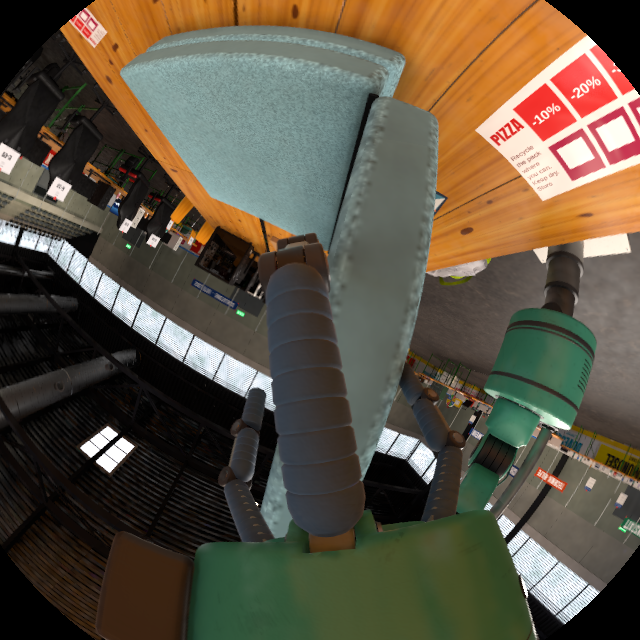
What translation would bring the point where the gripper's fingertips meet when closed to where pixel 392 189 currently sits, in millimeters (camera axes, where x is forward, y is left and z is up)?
(-18, -55, 121)

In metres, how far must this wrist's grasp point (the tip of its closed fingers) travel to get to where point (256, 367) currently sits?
13.226

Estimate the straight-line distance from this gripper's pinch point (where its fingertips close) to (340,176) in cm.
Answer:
34.1

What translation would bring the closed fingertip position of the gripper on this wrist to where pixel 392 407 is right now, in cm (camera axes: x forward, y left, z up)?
(1403.4, -474.5, -570.8)

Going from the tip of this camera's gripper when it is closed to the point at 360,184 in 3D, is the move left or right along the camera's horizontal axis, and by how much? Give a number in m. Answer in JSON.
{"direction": "right", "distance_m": 0.029}

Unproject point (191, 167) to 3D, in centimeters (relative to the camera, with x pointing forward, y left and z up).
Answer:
(57.8, 42.1, 50.0)

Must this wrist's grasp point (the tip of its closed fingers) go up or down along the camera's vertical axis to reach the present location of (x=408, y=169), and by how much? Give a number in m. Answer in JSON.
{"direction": "up", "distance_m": 0.145}

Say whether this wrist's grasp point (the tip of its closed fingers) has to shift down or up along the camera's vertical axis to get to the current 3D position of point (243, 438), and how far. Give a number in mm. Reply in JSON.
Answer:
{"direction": "down", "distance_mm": 60}

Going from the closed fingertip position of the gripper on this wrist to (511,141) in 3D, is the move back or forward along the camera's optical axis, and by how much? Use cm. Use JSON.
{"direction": "forward", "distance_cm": 3.7}

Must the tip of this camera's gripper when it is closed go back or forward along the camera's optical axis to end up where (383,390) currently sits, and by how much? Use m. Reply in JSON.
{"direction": "back", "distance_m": 0.021}

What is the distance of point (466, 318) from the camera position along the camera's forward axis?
302.8cm

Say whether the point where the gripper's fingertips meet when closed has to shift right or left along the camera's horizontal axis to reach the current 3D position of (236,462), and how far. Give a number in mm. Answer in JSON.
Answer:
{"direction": "left", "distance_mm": 54}

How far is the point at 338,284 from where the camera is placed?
15.5 cm

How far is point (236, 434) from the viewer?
149 millimetres

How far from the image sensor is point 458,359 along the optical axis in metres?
6.168

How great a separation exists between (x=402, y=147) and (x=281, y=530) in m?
0.355

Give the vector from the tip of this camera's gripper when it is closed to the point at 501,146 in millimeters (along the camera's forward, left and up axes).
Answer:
(60, -305, 314)

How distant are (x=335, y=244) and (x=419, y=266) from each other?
63 mm

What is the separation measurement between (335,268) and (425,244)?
72 mm

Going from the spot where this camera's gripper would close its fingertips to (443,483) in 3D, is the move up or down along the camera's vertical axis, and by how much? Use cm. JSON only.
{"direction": "down", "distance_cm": 6.0}
